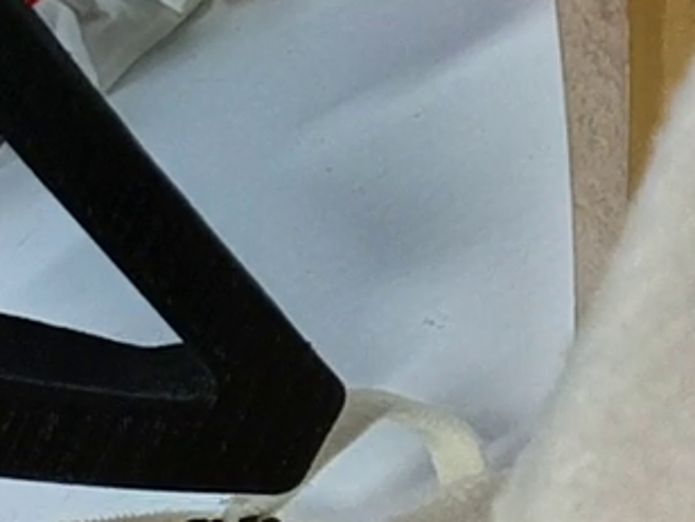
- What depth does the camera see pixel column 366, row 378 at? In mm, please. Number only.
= 161
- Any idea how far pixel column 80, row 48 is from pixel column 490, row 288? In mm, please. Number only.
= 145
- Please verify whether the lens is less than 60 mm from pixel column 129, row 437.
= no
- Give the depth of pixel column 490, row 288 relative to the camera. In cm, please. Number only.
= 16.4
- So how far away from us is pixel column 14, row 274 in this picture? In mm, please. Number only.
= 203
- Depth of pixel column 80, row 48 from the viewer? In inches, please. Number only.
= 8.8
